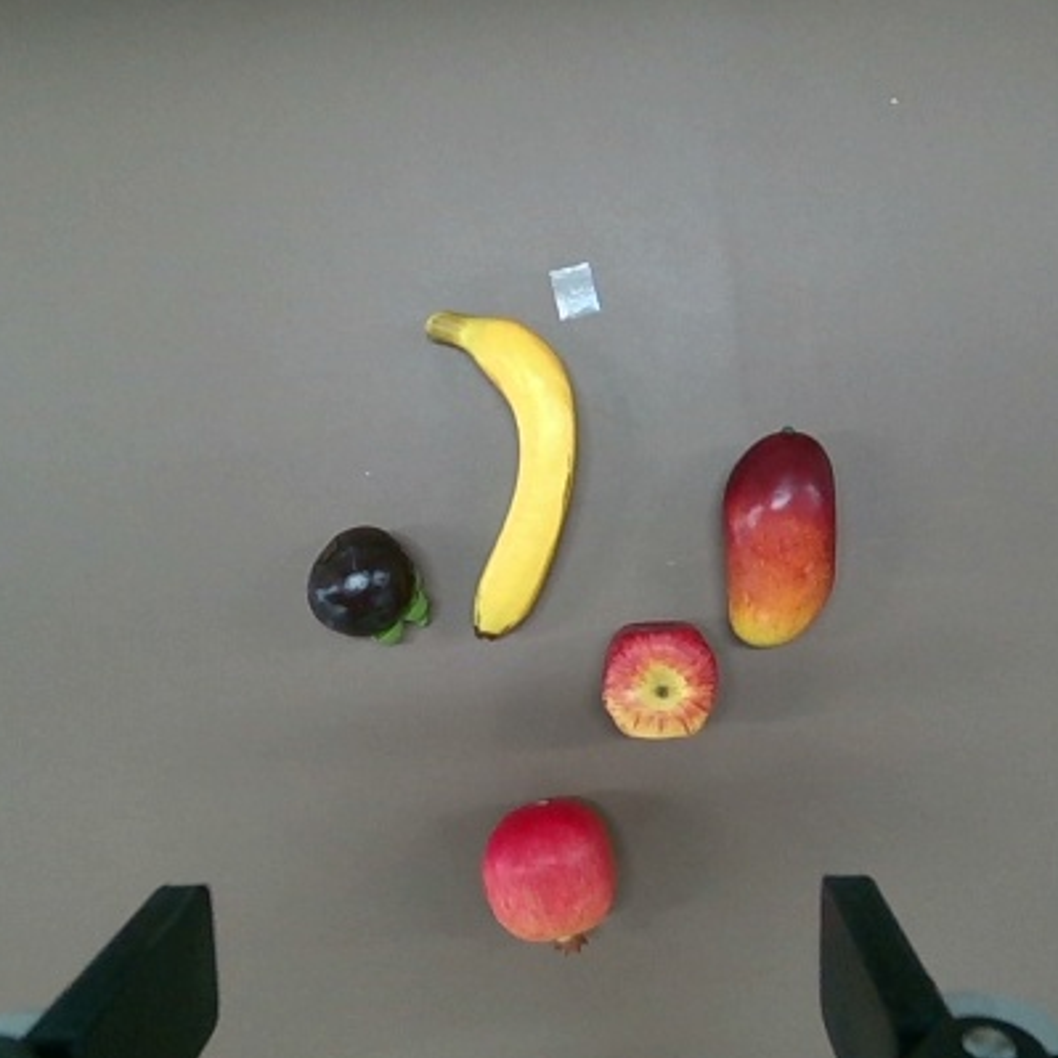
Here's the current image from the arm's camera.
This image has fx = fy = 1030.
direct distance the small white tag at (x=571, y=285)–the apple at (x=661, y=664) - 23 centimetres
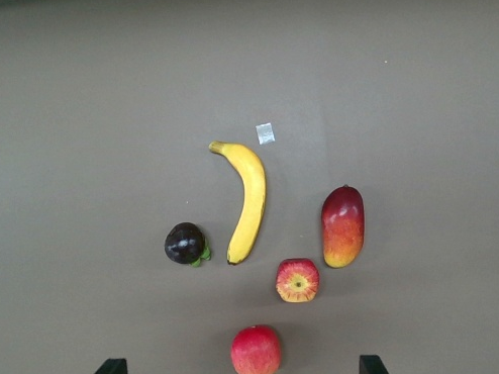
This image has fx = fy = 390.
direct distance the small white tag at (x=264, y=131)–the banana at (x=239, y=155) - 6 centimetres
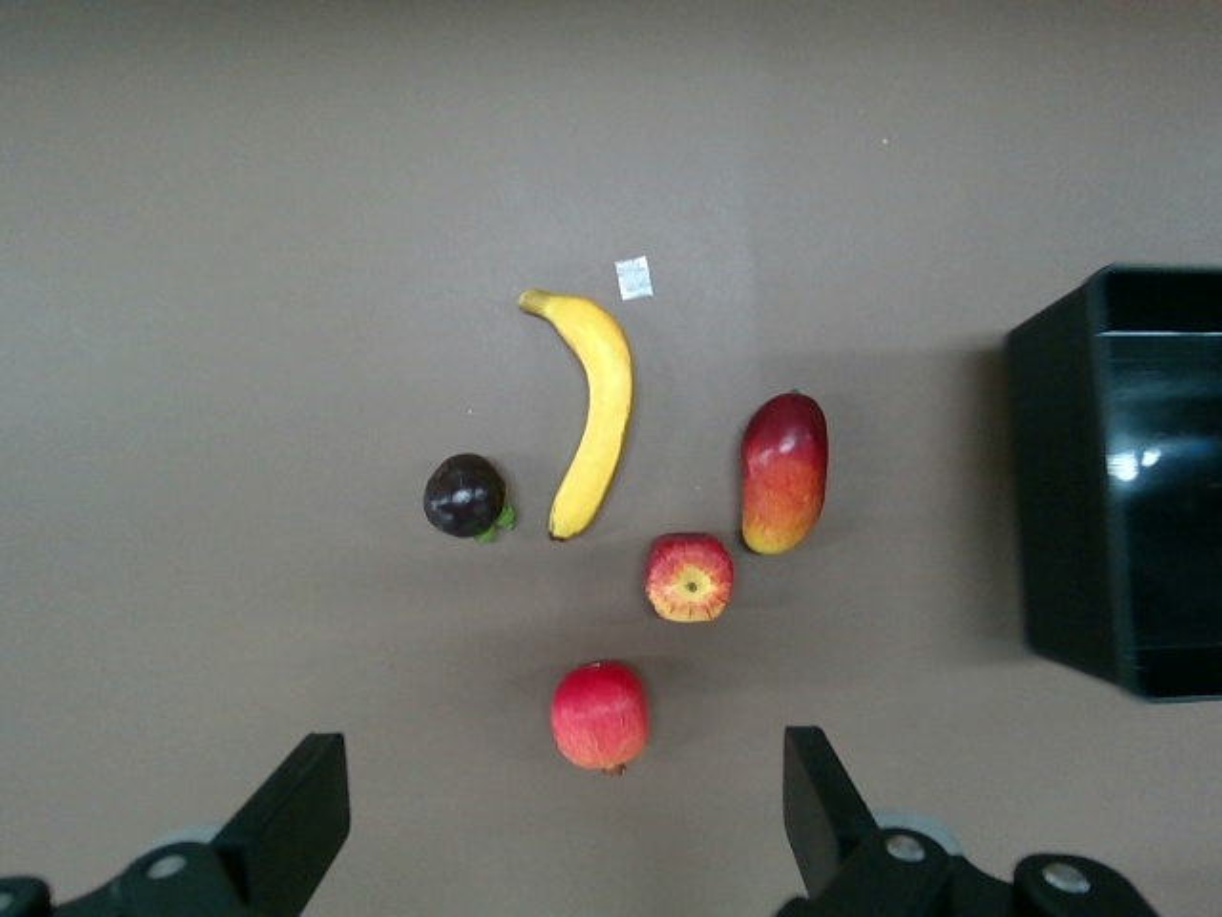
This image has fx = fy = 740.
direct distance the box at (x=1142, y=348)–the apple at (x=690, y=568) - 39 centimetres
